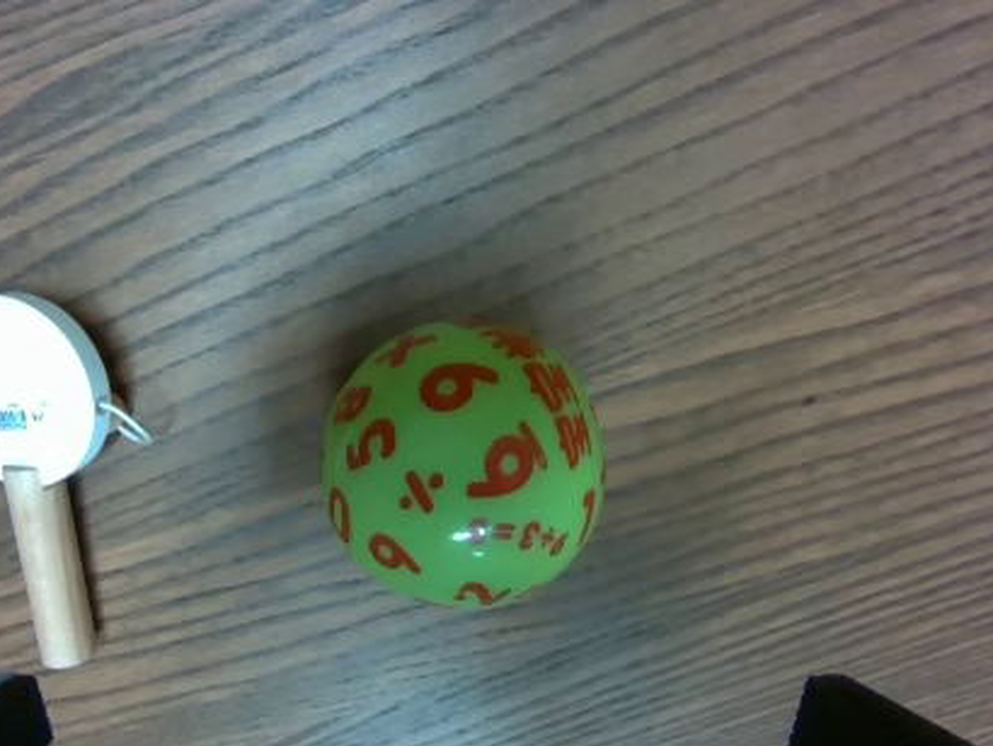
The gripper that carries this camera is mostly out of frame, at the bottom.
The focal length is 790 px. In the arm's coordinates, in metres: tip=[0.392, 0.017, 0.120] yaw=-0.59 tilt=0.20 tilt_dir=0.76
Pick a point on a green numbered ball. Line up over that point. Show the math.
Green numbered ball: pixel (466, 437)
Spot straight below the gripper: (394, 532)
Offset right in the image ≈ 0.015 m
Offset up in the image ≈ 0.019 m
Image right, in the arm's axes = (cos(yaw), sin(yaw)) = (cos(-0.59), sin(-0.59)) = (0.831, -0.556)
Image up, in the arm's axes = (-sin(yaw), cos(yaw)) = (0.556, 0.831)
Move = offset right * image right + offset up * image up = 0.015 * (0.831, -0.556) + 0.019 * (0.556, 0.831) = (0.023, 0.007) m
Goal = tip + move = (0.392, 0.017) + (0.023, 0.007) = (0.415, 0.024) m
Distance to move = sqrt(0.023^2 + 0.007^2) = 0.024 m
Lined up before the move (within 0.02 m)? 0.024 >= 0.02, so no
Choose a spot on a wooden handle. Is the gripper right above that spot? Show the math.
Wooden handle: pixel (39, 505)
Spot straight below the gripper: (394, 532)
Offset right in the image ≈ -0.092 m
Offset up in the image ≈ -0.011 m (measured in the arm's xy plane; from this camera angle, the point appears above the landing spot)
Image right, in the arm's axes = (cos(yaw), sin(yaw)) = (cos(-0.59), sin(-0.59)) = (0.831, -0.556)
Image up, in the arm's axes = (-sin(yaw), cos(yaw)) = (0.556, 0.831)
Move = offset right * image right + offset up * image up = -0.092 * (0.831, -0.556) + (-0.011) * (0.556, 0.831) = (-0.083, 0.042) m
Goal = tip + move = (0.392, 0.017) + (-0.083, 0.042) = (0.309, 0.059) m
Distance to move = sqrt((-0.083)^2 + 0.042^2) = 0.093 m
Lined up (within 0.02 m)? 0.093 >= 0.02, so no
